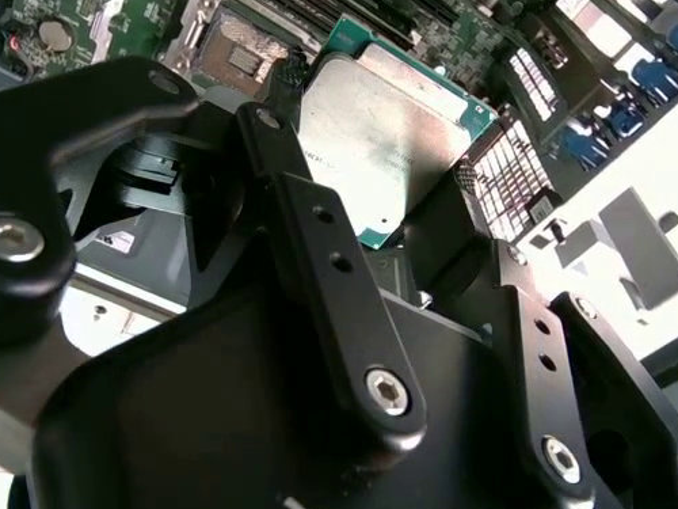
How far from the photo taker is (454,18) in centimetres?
33.4

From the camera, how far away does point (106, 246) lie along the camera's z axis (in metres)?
0.314

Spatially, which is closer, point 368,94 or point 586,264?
point 368,94

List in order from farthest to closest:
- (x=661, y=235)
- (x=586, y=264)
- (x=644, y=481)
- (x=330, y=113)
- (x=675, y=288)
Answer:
(x=586, y=264) → (x=661, y=235) → (x=675, y=288) → (x=330, y=113) → (x=644, y=481)

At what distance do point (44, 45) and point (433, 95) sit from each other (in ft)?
1.039

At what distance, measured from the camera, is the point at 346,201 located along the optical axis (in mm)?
153

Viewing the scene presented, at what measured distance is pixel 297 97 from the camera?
0.450 feet

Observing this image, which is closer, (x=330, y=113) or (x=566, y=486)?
(x=566, y=486)

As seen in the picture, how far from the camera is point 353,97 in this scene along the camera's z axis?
14.2cm

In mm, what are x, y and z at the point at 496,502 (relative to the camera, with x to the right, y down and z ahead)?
(22, 35, 75)

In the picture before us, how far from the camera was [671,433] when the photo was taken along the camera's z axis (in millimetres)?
104

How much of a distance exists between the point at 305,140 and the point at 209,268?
0.050 metres

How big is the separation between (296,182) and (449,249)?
61mm

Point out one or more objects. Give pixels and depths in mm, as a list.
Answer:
- cpu (391,137): 149 mm

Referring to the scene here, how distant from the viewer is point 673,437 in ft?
0.339

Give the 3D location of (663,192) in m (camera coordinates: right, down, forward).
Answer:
(0.264, -0.051, 0.440)

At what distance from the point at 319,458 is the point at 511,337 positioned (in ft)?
0.159

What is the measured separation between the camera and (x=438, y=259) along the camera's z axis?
0.474 feet
